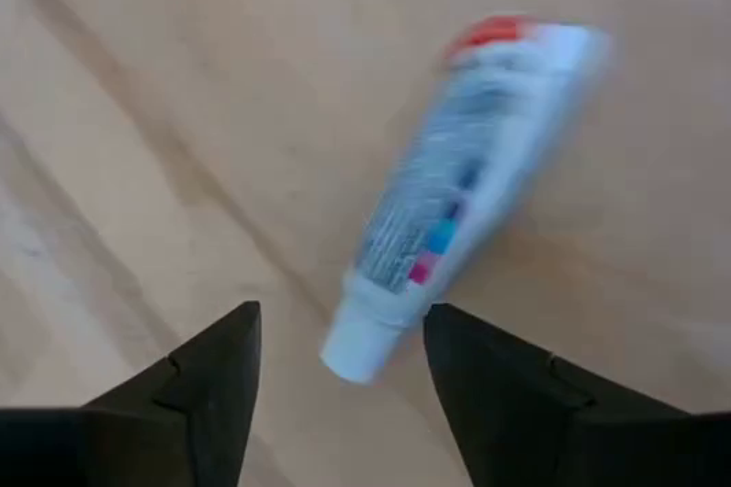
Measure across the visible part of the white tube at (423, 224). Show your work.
Physical span ≈ 9.8 cm
Endpoints: (334, 371), (545, 24)
Span in the image = √((545 - 334)² + (371 - 24)²) = 406 px
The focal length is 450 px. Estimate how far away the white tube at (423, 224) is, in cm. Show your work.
Depth = focal length × physical span / span in the image = 450 × 9.8 / 406 = 10.9 cm
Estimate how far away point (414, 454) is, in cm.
12.9
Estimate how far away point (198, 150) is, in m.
0.143
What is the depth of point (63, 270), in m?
0.166
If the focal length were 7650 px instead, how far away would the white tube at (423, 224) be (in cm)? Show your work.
Depth = focal length × physical span / span in the image = 7650 × 9.8 / 406 = 184.7 cm
